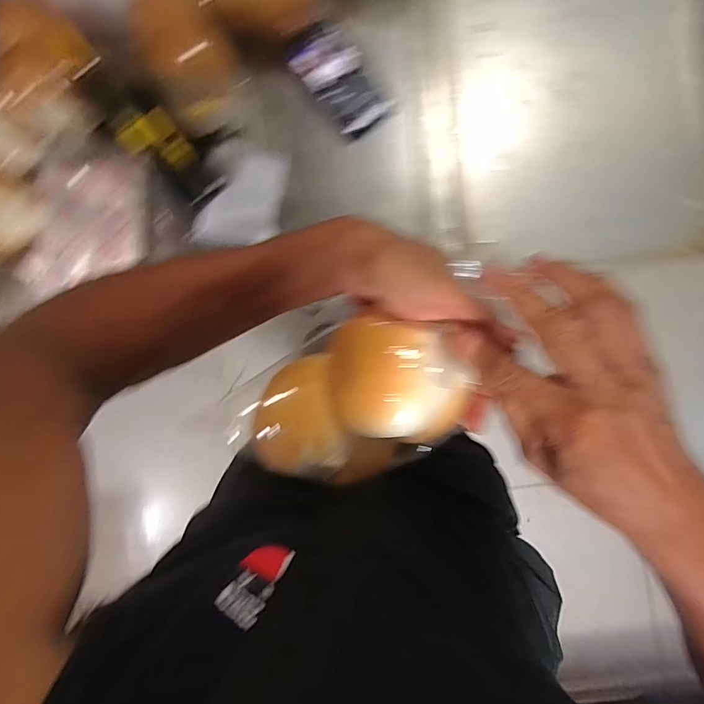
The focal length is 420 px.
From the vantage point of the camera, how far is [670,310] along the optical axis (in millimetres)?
1356

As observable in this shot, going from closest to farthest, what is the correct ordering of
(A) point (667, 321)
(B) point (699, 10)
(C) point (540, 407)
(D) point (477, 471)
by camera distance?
1. (C) point (540, 407)
2. (D) point (477, 471)
3. (B) point (699, 10)
4. (A) point (667, 321)

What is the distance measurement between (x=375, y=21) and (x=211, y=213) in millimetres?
350

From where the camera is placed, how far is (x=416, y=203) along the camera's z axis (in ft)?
1.910

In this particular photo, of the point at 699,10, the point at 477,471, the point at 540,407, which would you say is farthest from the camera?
the point at 699,10

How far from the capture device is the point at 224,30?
21.96 inches

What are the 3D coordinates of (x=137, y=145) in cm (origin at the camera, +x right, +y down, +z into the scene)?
(-24.6, -23.7, 48.2)

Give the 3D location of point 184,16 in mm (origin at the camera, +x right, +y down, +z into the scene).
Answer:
(-217, -434, 542)

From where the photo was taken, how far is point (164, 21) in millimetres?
538

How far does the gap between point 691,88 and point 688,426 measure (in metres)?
1.215

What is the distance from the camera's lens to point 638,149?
593 mm

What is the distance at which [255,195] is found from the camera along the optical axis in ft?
1.988

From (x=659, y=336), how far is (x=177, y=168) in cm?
152.0

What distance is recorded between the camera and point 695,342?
1.321m

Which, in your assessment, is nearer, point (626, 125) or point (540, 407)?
point (540, 407)

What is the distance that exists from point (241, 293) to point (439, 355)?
0.425ft

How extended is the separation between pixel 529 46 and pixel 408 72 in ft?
0.551

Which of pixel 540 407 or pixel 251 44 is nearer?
pixel 540 407

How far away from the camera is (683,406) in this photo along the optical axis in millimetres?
1376

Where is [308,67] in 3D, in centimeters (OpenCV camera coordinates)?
(-6.1, -40.1, 58.6)

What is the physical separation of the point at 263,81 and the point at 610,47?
0.479 metres

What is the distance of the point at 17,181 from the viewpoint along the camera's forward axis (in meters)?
0.600

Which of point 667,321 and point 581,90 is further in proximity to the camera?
point 667,321
